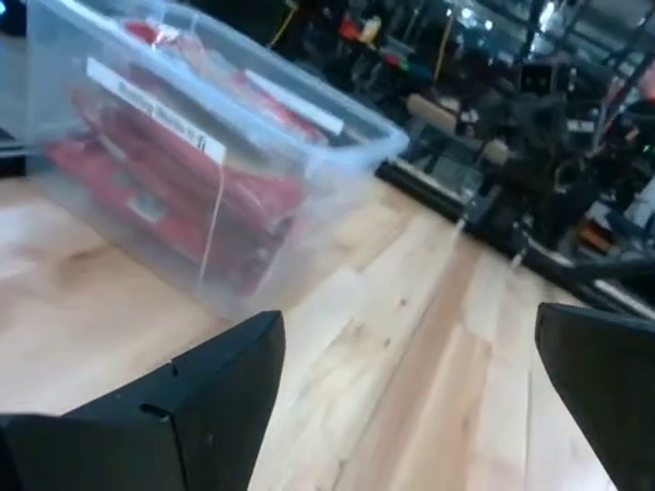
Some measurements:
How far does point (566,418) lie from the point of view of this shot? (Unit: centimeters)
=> 41.0 cm
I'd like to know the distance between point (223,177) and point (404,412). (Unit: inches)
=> 8.4 in
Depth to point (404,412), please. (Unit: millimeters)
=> 329 mm
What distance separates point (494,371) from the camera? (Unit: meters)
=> 0.427 m
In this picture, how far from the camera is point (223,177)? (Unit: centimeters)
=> 28.4 cm
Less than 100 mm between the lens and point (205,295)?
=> no
